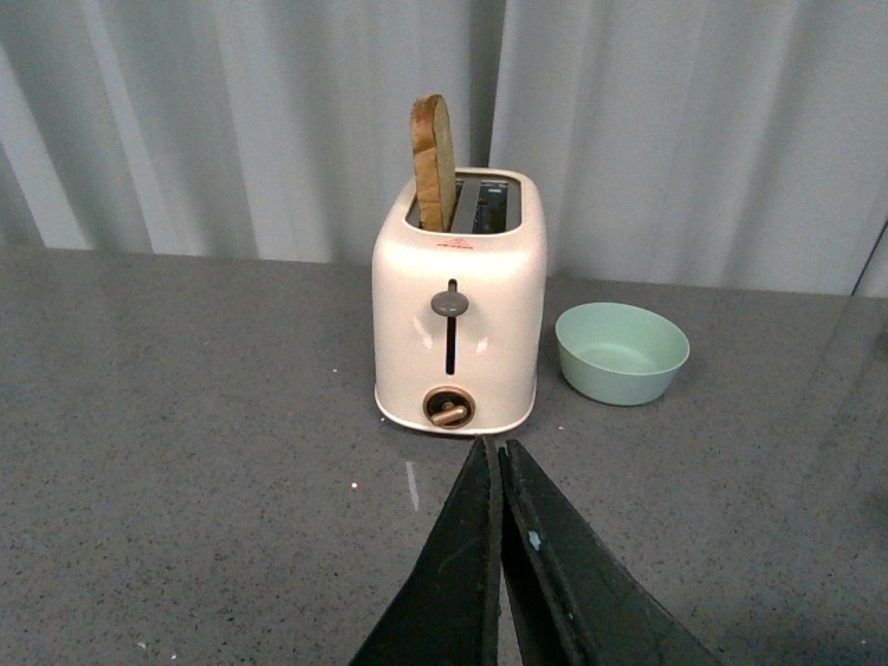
[request] In a left-to-right mirrored copy of this picture, which half holds the mint-green bowl seen at (625, 353): left or right?
a. right b. left
[reply] b.
[request] If the robot turned its wrist camera as little as possible so that the mint-green bowl seen at (625, 353) ended up dead centre, would it turn right or left?
a. right b. left
[reply] a.
